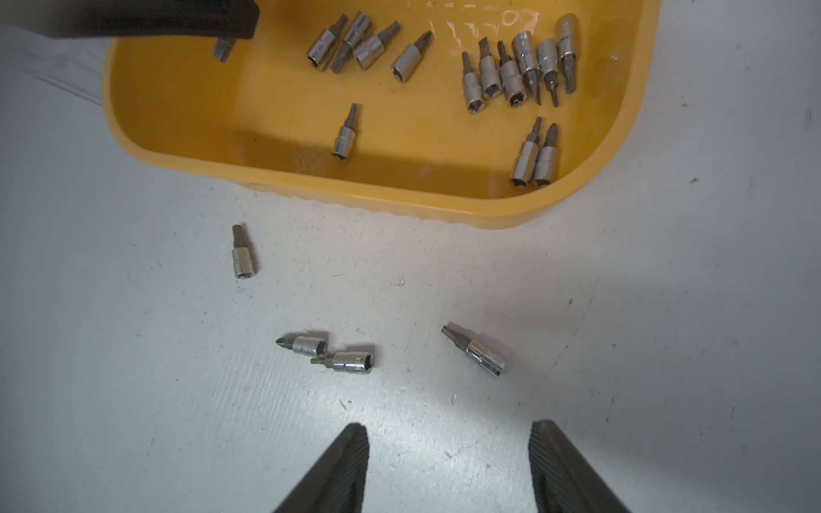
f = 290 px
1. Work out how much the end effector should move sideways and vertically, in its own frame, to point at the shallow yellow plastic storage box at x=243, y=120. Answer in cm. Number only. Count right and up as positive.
-13.0, 8.2
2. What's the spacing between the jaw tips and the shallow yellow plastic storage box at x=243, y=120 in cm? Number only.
22.0
